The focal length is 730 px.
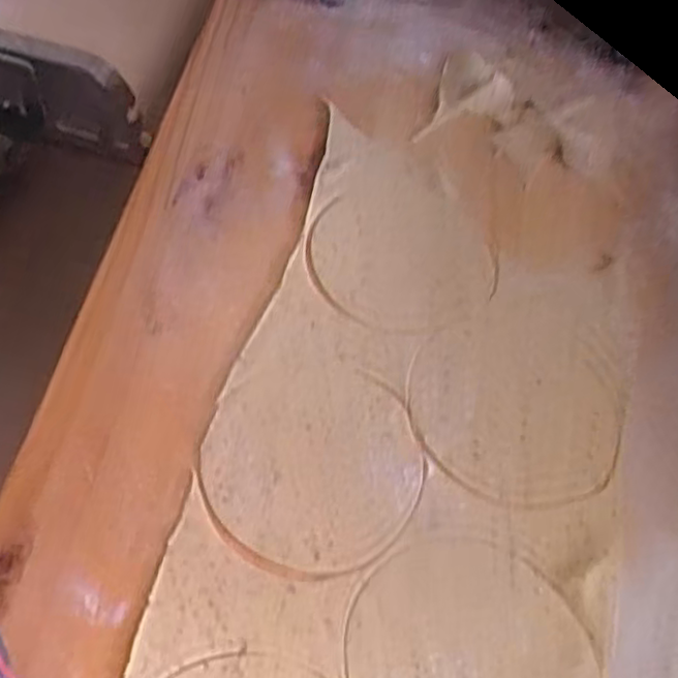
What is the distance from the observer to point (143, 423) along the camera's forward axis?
0.46 m

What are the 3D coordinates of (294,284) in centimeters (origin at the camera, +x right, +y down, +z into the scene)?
(-3.2, -3.9, 52.4)

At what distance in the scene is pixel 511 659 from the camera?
0.40m

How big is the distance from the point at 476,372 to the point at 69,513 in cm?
27.2

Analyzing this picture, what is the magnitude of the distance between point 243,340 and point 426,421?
13.3 centimetres

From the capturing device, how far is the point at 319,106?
2.068 ft

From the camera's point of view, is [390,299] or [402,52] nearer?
[390,299]

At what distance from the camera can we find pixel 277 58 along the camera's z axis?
0.64m

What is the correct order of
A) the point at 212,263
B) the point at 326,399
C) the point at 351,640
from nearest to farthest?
the point at 351,640, the point at 326,399, the point at 212,263

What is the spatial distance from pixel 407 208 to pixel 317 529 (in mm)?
258

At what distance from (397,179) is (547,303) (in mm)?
154

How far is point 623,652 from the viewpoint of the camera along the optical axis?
405 mm

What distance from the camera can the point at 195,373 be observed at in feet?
1.56

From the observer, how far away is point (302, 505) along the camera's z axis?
0.43 m

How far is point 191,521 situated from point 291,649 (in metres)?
0.09

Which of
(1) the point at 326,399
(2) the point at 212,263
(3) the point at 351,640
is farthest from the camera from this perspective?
(2) the point at 212,263

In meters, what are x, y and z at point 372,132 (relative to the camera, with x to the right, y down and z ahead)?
(0.030, -0.181, 0.640)

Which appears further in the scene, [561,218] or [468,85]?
[468,85]

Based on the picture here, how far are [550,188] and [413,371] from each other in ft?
0.71

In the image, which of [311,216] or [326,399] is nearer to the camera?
[326,399]

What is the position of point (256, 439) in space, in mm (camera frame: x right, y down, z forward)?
(-51, 63, 454)

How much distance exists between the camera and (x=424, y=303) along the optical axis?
51.4 centimetres

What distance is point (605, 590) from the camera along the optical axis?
42.1 centimetres
